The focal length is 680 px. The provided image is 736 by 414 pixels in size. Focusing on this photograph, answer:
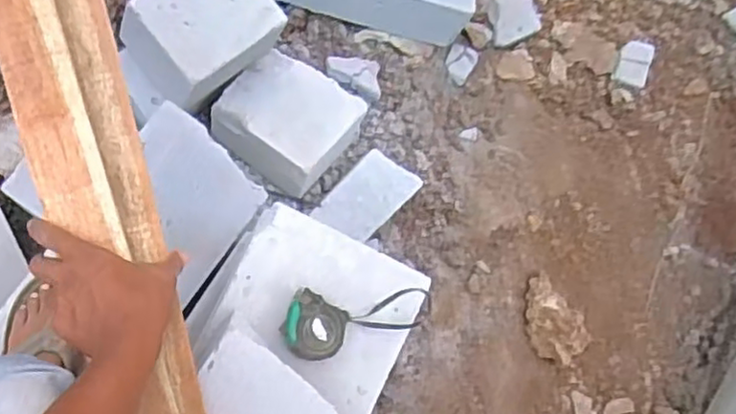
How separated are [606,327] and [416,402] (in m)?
0.398

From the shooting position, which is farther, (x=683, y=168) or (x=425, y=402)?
(x=683, y=168)

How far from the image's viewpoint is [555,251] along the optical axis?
1.367 meters

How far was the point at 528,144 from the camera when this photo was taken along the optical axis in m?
1.402

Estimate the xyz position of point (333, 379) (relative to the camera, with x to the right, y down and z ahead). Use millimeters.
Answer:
(-38, 182, 712)

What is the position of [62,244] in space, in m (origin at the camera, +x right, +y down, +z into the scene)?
(-0.235, 0.027, 0.489)

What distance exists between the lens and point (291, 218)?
0.735m

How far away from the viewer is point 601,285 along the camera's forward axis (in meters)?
1.372

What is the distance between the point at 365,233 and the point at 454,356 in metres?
0.289

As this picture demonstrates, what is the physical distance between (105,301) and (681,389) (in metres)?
1.231

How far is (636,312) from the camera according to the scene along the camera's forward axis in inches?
55.19

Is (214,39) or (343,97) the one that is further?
(343,97)

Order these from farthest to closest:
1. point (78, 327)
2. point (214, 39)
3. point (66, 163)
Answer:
point (214, 39)
point (66, 163)
point (78, 327)

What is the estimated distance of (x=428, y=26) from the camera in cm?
134.4

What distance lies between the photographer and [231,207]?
3.009 ft

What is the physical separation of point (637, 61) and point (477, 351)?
66.0 cm

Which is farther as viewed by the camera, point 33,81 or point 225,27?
point 225,27

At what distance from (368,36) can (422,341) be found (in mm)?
586

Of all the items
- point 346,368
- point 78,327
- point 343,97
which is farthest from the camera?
point 343,97

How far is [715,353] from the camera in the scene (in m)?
1.410

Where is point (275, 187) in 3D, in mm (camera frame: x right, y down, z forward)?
(-159, -31, 1141)

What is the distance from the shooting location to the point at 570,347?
130.4 centimetres

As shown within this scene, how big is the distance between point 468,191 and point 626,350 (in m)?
0.421
